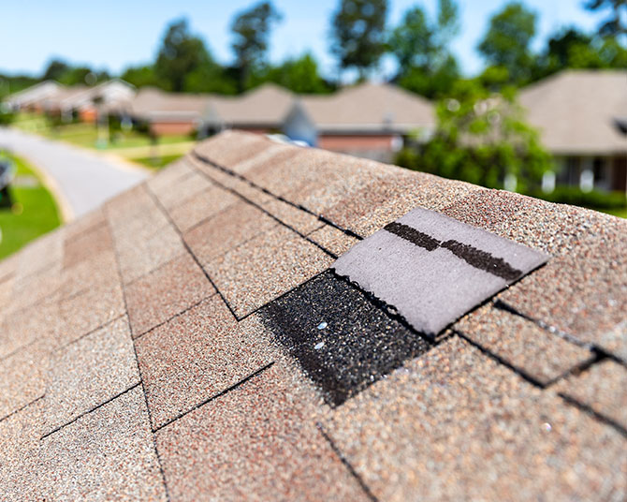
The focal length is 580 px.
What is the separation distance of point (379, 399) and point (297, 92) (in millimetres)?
69469

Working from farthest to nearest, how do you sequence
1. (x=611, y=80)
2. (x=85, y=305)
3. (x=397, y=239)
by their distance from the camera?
(x=611, y=80) → (x=85, y=305) → (x=397, y=239)

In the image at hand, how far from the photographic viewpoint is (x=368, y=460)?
2.06 meters

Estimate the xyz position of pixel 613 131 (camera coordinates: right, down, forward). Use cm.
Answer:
(1473, -586, 2864)

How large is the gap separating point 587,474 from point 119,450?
2019 mm

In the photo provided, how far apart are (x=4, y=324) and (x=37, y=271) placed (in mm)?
1482

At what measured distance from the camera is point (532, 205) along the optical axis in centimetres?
324

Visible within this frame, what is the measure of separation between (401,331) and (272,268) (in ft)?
4.80

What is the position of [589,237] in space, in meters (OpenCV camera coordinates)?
(1.28, -0.06, 2.72)

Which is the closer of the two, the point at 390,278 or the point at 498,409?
the point at 498,409

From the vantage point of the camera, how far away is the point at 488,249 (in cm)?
294

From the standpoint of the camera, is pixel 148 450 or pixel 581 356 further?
pixel 148 450

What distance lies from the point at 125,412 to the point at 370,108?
40.5 m

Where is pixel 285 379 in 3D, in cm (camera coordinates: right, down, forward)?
(-13, 60, 273)

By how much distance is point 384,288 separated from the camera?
10.0 feet

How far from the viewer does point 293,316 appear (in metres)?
3.27

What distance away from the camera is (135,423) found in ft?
9.53

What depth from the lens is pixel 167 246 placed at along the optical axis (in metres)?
5.57

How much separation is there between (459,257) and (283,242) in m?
1.64

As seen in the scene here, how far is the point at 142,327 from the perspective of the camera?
13.1ft

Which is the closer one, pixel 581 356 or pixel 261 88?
pixel 581 356

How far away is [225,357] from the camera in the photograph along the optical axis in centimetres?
312

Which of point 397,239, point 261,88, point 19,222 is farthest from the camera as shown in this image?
point 261,88
